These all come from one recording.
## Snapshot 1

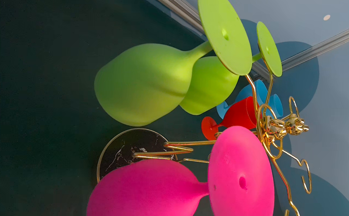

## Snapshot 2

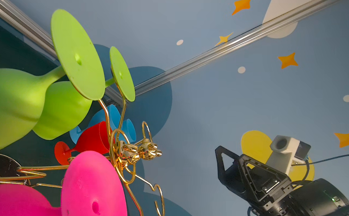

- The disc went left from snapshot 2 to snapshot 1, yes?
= no
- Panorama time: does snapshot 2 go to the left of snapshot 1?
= no
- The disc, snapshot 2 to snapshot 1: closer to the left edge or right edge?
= right edge
